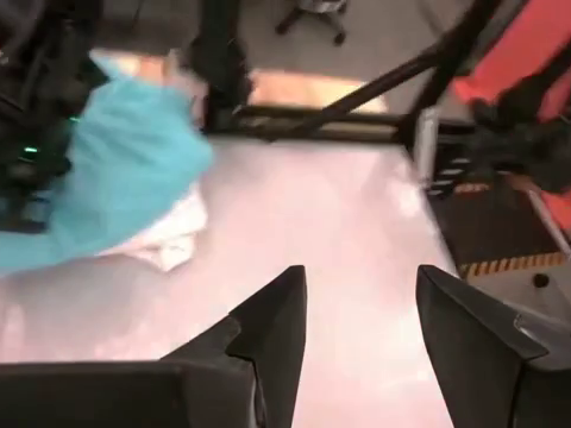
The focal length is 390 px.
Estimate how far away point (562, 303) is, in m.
1.92
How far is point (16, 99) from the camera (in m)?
0.28
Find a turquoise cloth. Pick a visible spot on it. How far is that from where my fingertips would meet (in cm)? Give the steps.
Where the fingertips would meet: at (361, 285), depth ≈ 11.0 cm
Turquoise cloth: at (140, 153), depth ≈ 47.7 cm
Ahead = object depth - fingertip depth = 47.7 - 11.0 = 36.7 cm
Right of the fingertips ≈ -24.0 cm
Down from the fingertips ≈ -9.9 cm
Straight-line distance = √(ahead² + right² + down²) = √(36.7² + (-24.0)² + (-9.9)²) = 45.0 cm
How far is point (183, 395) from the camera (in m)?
0.04
